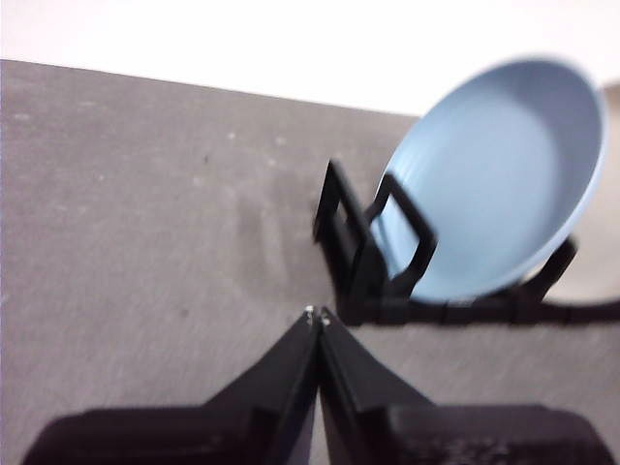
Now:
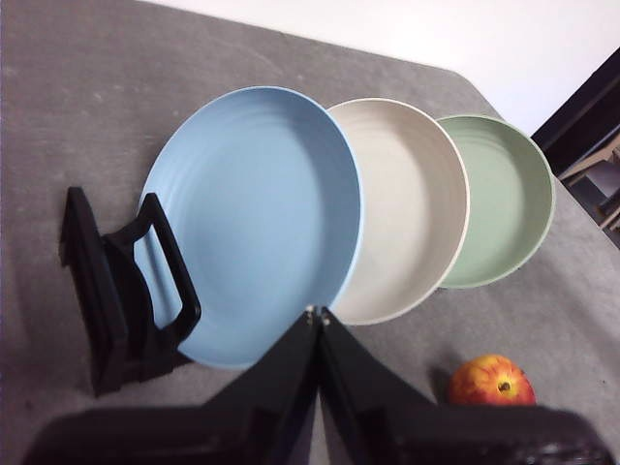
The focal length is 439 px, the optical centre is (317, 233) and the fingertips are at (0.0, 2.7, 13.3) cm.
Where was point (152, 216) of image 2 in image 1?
[391, 189]
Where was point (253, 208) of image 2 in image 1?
[481, 179]
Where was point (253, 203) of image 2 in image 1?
[481, 176]
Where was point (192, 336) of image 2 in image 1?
[426, 276]
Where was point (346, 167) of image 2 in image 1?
[587, 119]
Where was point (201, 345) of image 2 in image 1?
[430, 295]
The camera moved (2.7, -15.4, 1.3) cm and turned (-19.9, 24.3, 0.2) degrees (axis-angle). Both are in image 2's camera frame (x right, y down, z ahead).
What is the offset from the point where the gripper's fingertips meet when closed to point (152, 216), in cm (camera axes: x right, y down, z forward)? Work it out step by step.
In image 1: (391, 189)
Lens distortion: small
Without the rotation = (391, 189) rotated by (19.9, -24.3, -0.2) degrees = (197, 17)
Shift in y = 17 − 216 = -199 px
Pixels from centre = 17 − 233 = -216 px
Depth = (focal length × move down − pixels from centre × move ahead) / shift = (439 × (-15.4) − (-216) × 1.3) / (-199) = (-6760.6 − (-280.8)) / (-199) = -6479.8 / (-199) = 32.6 cm
Right of the camera = (x − centre x) × depth / focal length = (152 − 317) × 32.6 / 439 = -12.3 cm
Down from the camera = (y − centre y) × depth / focal length = (216 − 233) × 32.6 / 439 = -1.3 cm
Offset = (right, down, depth) − fingertips = (-12.3, -1.3, 32.6) − (0.0, 2.7, 13.3) = (-12.3, -4.0, 19.3) cm
Between the fingers? no
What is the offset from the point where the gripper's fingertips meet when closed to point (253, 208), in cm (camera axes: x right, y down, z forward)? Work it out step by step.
In image 1: (481, 179)
Lens distortion: small
Without the rotation = (481, 179) rotated by (19.9, -24.3, -0.2) degrees = (292, 17)
Shift in y = 17 − 208 = -191 px
Pixels from centre = 17 − 233 = -216 px
Depth = (focal length × move down − pixels from centre × move ahead) / shift = (439 × (-15.4) − (-216) × 1.3) / (-191) = (-6760.6 − (-280.8)) / (-191) = -6479.8 / (-191) = 33.9 cm
Right of the camera = (x − centre x) × depth / focal length = (253 − 317) × 33.9 / 439 = -4.9 cm
Down from the camera = (y − centre y) × depth / focal length = (208 − 233) × 33.9 / 439 = -1.9 cm
Offset = (right, down, depth) − fingertips = (-4.9, -1.9, 33.9) − (0.0, 2.7, 13.3) = (-4.9, -4.6, 20.6) cm
Between the fingers? no
